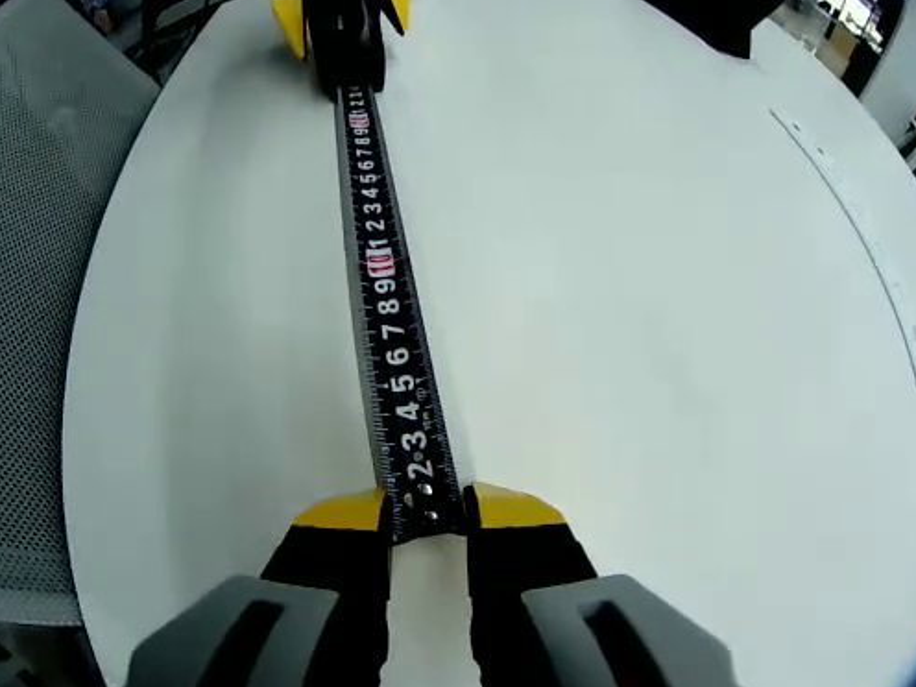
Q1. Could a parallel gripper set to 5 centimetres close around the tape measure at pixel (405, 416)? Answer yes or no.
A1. yes

